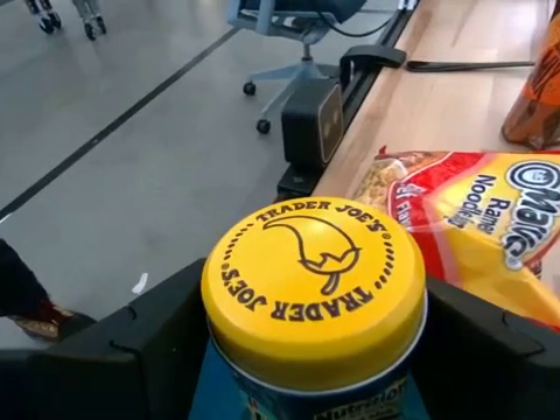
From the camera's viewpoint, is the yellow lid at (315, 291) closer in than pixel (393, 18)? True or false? True
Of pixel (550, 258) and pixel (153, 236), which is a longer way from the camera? Probably pixel (153, 236).
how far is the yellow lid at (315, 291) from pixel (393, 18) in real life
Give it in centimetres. Approximately 48 centimetres.
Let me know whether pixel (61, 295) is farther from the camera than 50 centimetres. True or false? True
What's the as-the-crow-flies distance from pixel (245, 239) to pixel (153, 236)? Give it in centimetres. I get 136 centimetres.
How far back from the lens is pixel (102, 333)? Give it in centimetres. Roughly 6 centimetres from the viewpoint.
